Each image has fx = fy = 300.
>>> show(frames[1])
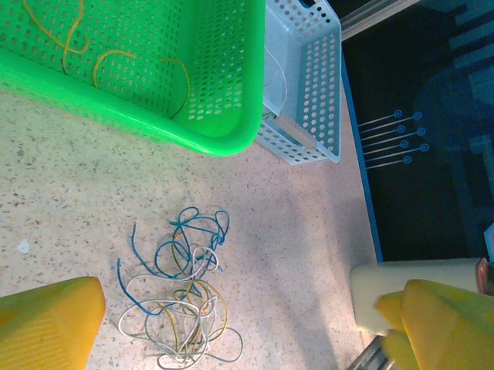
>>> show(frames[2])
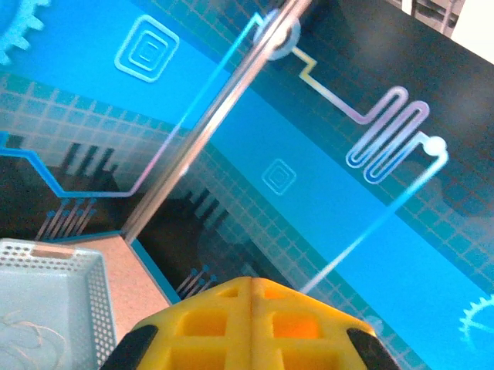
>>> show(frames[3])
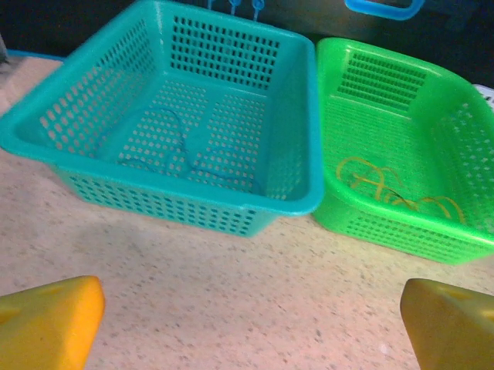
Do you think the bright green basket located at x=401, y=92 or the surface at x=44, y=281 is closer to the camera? the surface at x=44, y=281
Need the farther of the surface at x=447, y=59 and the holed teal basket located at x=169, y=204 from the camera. the surface at x=447, y=59
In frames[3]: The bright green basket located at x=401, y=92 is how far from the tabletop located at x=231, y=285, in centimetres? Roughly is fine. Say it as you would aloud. forty-six centimetres
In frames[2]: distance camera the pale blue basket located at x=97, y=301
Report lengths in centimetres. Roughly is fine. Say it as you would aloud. sixty-six centimetres
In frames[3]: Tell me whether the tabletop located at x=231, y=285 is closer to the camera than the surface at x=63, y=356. nope
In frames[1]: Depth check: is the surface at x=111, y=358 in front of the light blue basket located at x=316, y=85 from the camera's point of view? yep
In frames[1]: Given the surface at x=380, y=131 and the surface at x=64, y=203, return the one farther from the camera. the surface at x=380, y=131
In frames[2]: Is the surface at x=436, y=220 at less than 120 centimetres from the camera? yep
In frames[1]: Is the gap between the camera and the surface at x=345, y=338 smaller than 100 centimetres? yep
